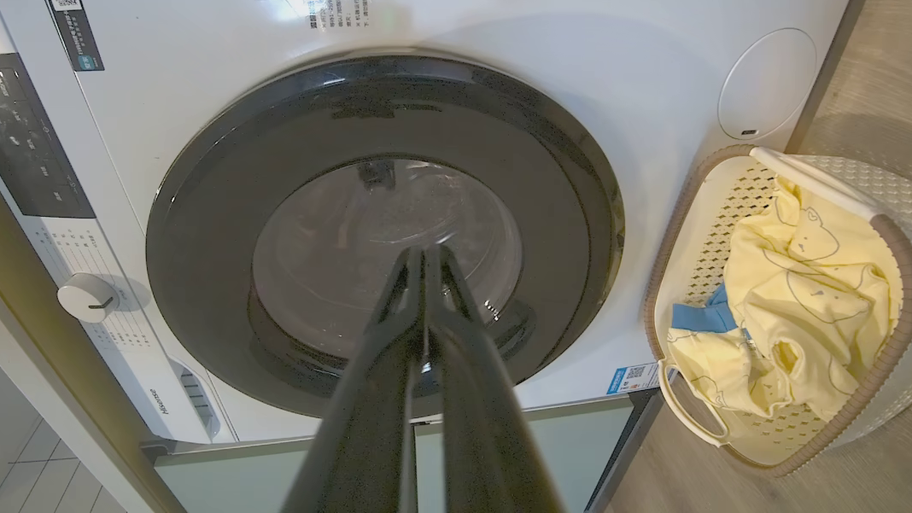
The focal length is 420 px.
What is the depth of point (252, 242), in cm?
40.7
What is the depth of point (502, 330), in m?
0.507
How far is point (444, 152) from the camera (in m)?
0.368
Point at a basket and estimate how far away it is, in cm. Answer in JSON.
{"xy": [728, 200], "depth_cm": 44.7}
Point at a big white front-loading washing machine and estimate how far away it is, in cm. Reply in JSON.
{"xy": [250, 123], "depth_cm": 32.2}
